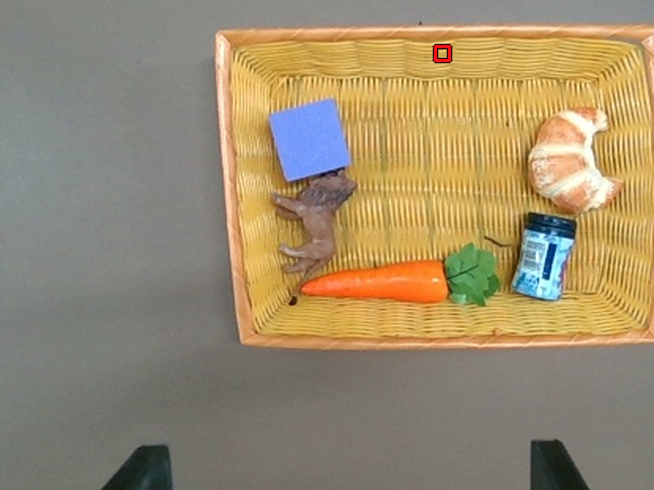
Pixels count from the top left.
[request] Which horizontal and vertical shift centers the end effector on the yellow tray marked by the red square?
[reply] 2.3 in right, 6.8 in up
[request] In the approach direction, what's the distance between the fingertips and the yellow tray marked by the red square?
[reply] 16.0 in
